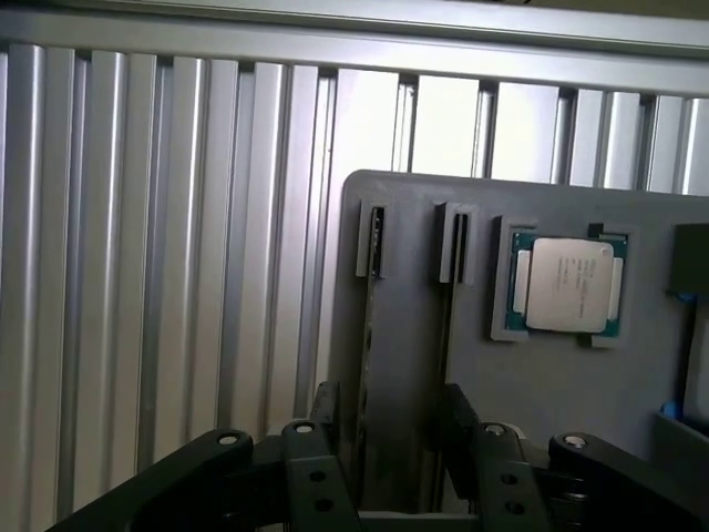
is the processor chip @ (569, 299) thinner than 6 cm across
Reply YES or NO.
YES
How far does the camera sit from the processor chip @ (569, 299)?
approximately 19.7 cm
